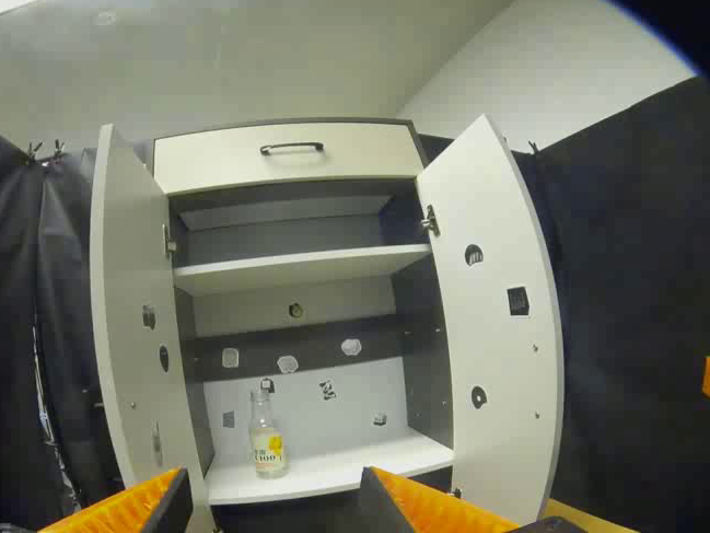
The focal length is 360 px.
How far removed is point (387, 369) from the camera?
31.85 inches

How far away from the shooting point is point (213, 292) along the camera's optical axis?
2.387ft

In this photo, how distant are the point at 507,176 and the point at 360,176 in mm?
297

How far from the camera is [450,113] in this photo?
228.5cm

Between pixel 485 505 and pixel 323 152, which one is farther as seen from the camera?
pixel 323 152

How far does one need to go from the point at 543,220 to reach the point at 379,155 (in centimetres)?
79.1

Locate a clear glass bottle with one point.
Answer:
(267, 433)

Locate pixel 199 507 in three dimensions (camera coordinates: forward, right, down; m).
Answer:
(0.351, -0.205, 0.391)

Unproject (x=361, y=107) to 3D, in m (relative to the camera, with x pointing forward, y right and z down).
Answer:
(2.541, 0.126, -1.435)

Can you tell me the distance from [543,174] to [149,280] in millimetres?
1333

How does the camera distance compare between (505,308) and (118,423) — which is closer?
(118,423)

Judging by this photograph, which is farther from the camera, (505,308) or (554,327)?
(505,308)

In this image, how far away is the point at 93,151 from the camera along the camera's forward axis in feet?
2.68

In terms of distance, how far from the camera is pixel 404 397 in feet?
2.64

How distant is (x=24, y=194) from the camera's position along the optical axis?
64.9cm

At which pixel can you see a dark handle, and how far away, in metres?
(293, 146), 0.606 metres

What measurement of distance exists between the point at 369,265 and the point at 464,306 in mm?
238

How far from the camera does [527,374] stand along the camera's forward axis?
1.264 ft

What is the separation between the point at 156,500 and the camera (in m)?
0.09
